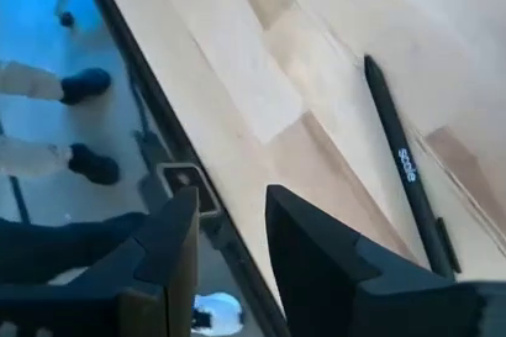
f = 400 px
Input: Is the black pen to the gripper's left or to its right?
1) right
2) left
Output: 1
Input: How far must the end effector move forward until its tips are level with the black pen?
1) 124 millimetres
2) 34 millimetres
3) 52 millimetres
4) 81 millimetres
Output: 4
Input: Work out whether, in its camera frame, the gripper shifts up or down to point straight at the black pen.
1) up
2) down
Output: 2
